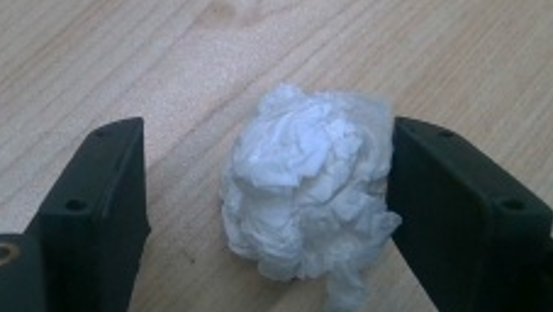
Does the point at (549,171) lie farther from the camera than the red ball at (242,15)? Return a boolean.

not in frame

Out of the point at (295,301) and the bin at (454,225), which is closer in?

no bin in this image

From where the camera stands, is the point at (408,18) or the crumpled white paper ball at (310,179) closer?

the crumpled white paper ball at (310,179)

